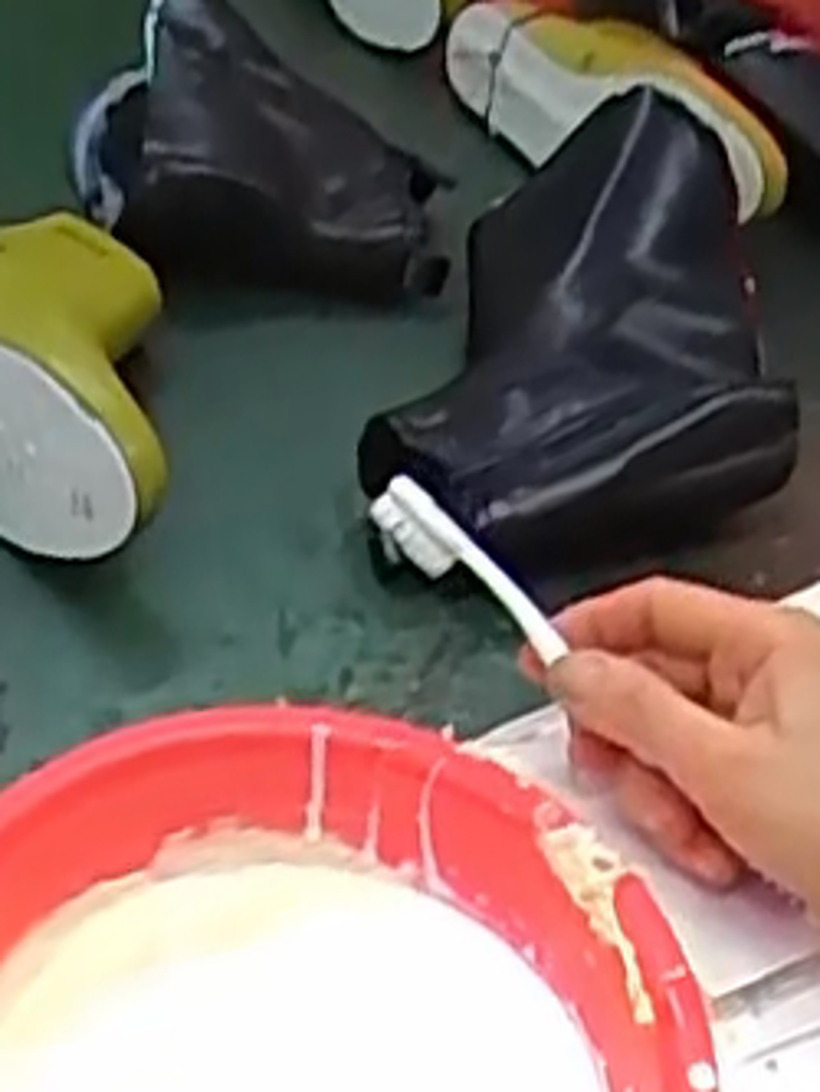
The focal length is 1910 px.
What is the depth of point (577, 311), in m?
0.727
